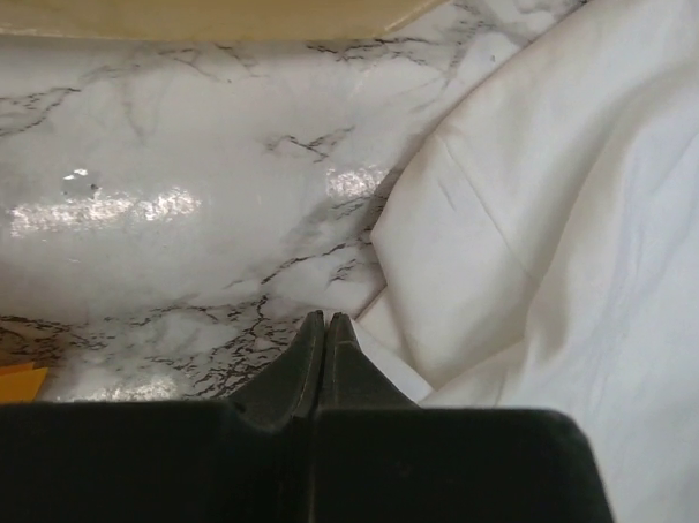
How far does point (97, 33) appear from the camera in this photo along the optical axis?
15.0 cm

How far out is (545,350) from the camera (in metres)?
0.194

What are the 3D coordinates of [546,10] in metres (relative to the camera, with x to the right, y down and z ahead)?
(0.082, -0.104, 0.187)

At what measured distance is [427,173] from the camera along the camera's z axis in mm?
179

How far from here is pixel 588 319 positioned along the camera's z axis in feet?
0.639

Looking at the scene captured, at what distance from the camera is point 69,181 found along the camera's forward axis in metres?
0.155

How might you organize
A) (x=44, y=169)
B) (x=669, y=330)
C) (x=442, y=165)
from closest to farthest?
(x=44, y=169) → (x=442, y=165) → (x=669, y=330)

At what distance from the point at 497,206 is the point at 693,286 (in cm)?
12.6

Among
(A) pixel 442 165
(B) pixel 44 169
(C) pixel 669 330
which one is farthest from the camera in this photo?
(C) pixel 669 330

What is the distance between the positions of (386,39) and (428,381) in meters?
0.141

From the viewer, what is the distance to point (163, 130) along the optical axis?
0.160 metres

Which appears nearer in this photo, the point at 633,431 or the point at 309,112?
the point at 309,112

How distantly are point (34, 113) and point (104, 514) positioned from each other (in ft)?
0.538

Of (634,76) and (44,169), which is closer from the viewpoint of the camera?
(44,169)

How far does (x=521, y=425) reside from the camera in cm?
3.2

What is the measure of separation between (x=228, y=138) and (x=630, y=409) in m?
0.236

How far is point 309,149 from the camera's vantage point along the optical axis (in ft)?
0.568

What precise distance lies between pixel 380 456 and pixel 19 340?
0.579 feet

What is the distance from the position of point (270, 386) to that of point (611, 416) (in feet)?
0.706

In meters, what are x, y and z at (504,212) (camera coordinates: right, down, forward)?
(0.066, -0.021, 0.191)

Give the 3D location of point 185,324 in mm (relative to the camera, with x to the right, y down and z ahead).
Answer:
(-63, 24, 172)

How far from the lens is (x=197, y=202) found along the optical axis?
0.166 metres

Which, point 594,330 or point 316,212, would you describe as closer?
point 316,212
